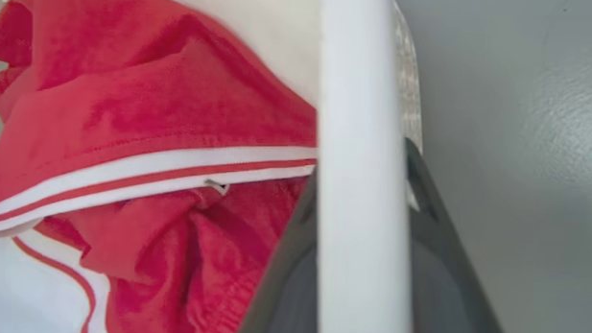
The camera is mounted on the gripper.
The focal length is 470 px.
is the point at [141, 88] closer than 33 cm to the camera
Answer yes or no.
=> Yes
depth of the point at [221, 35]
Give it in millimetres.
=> Its depth is about 182 mm.
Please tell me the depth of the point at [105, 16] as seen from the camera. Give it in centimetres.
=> I'd say 18.5 cm.
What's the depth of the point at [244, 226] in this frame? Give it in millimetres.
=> Its depth is about 184 mm.
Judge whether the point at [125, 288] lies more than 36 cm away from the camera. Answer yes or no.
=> No
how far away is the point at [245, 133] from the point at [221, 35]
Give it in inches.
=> That's roughly 1.7 in.
